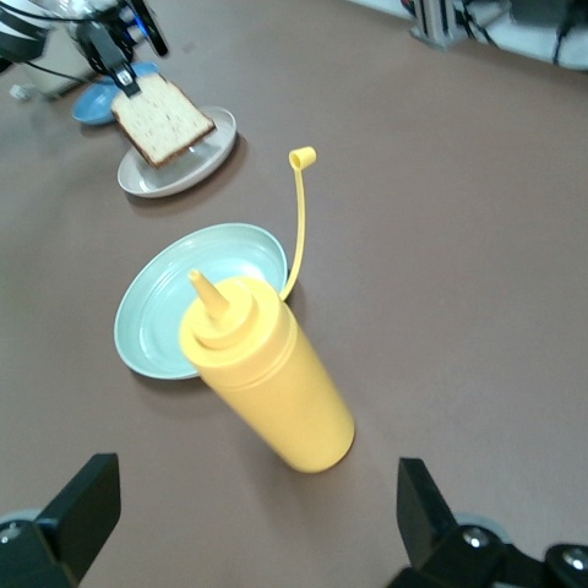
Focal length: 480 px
The lateral correction needed for the plate @ (230,250) is to the left.
In the left-right direction, the yellow squeeze bottle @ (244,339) is displaced from the claw by 14 mm to the left.
In the camera picture, the vertical way to aim at the yellow squeeze bottle is up.
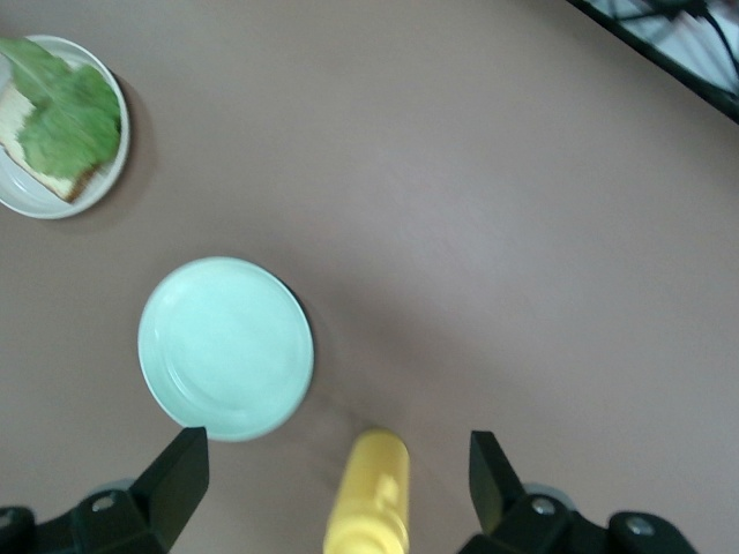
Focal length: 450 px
In the left-right direction, the yellow squeeze bottle is displaced from the claw by 9 mm to the right.
In the camera picture, the vertical way to aim at the yellow squeeze bottle is down.
